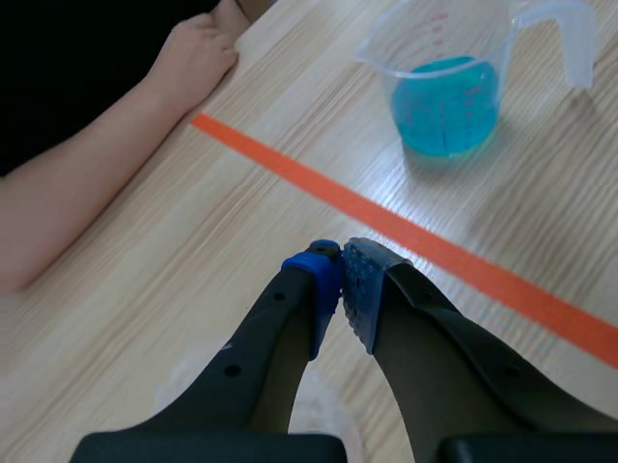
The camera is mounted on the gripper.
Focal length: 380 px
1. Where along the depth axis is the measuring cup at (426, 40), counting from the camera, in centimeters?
Depth: 28.5 centimeters.
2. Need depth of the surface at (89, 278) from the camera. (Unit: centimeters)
Roughly 36.9 centimeters from the viewpoint.
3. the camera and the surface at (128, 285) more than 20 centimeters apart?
Yes.
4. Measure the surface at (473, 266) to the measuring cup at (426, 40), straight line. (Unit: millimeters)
Around 175 millimeters, point to point.
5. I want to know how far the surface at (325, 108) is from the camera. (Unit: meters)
Maybe 0.367 meters.
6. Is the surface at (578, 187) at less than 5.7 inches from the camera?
No.
